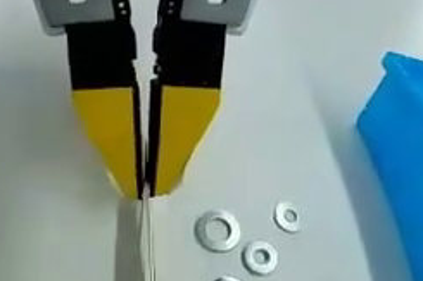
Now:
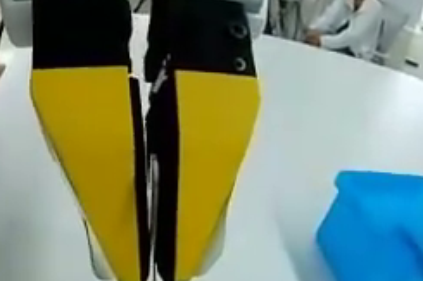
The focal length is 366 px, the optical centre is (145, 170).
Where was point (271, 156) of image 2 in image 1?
[310, 33]
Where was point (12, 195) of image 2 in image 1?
[25, 65]
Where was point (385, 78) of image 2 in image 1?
out of view
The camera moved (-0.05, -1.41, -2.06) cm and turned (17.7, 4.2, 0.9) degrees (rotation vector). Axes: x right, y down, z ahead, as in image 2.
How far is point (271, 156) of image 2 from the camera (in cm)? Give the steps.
Same point in image 1: (310, 33)
Lens distortion: too large to triangulate
Depth by eye ≈ 31.2 cm
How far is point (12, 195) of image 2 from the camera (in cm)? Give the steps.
Same point in image 1: (25, 65)
Lens distortion: too large to triangulate
Depth by eye ≈ 22.7 cm
